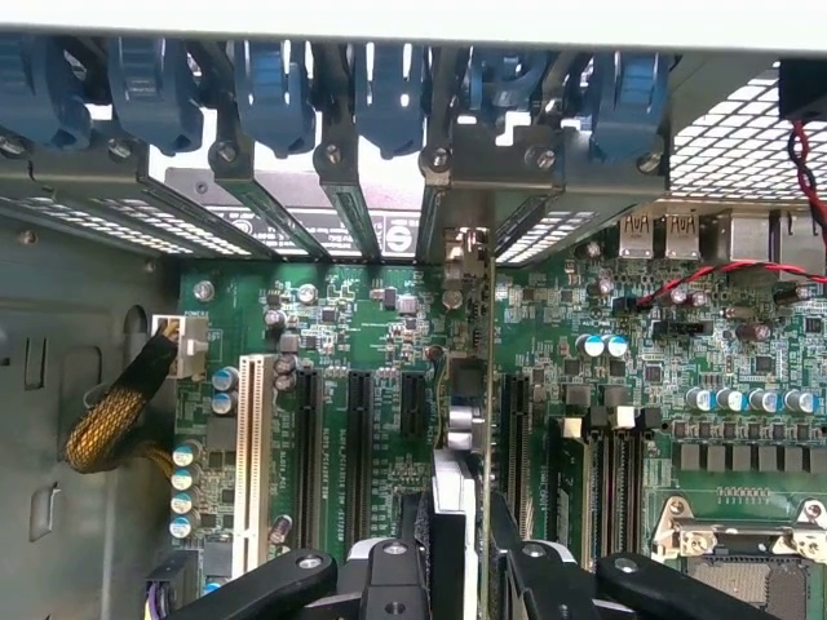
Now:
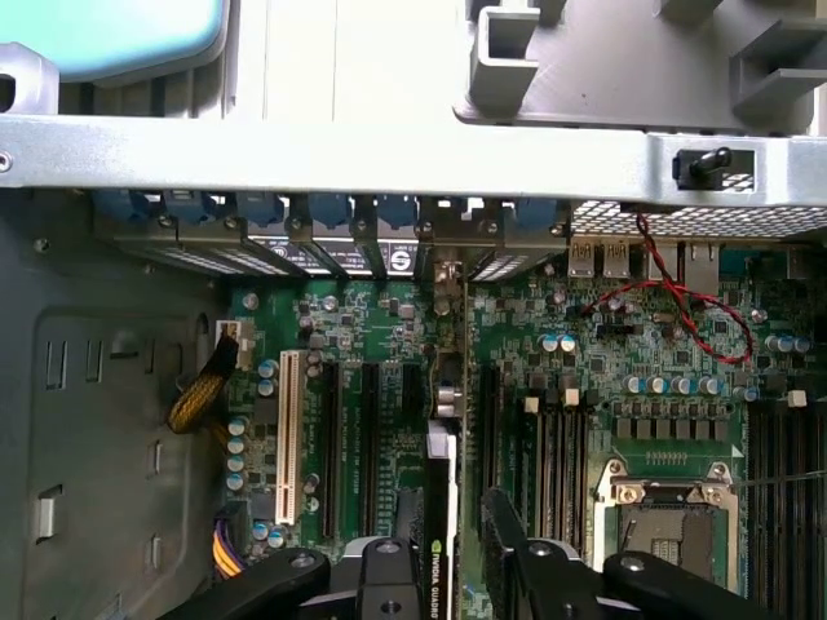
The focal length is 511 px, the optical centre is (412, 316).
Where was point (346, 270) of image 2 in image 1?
[329, 251]
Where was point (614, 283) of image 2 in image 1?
[675, 268]
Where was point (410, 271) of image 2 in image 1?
[411, 252]
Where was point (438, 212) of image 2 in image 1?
[458, 133]
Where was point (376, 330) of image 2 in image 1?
[367, 328]
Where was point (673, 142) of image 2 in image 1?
out of view
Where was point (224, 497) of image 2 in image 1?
[168, 546]
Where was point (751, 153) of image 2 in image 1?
out of view
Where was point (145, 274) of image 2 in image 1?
[22, 244]
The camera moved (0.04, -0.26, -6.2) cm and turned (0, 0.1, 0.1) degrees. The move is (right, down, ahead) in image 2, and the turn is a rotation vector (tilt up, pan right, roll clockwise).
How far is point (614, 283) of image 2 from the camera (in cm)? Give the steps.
Match in image 1: (675, 268)
Lens distortion: small
Corrected for the turn = (675, 268) rotated by (0, -0.1, -0.1) degrees = (674, 268)
Disparity in x = 674 - 614 = 60 px
Pixels from centre = 674 - 412 = 262 px
Depth = (focal length * move right - pixels from centre * move ahead) / disparity = (511 * 0.04 - 262 * (-6.2)) / 60 = (20.44 - (-1624.4)) / 60 = 1644.84 / 60 = 27.4 cm
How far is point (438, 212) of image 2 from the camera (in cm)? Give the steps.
Match in image 1: (458, 133)
Lens distortion: small
Corrected for the turn = (458, 133) rotated by (0, -0.1, -0.1) degrees = (457, 133)
Disparity in y = 133 - 212 = -79 px
Pixels from centre = 133 - 316 = -183 px
Depth = (focal length * move down - pixels from centre * move ahead) / disparity = (511 * (-0.26) - (-183) * (-6.2)) / (-79) = (-132.86 - 1134.6) / (-79) = -1267.46 / (-79) = 16.0 cm
